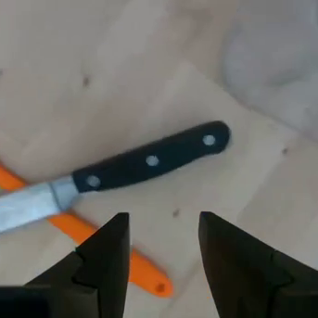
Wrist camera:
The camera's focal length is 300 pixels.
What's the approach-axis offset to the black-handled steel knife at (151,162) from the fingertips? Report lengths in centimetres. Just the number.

6.7

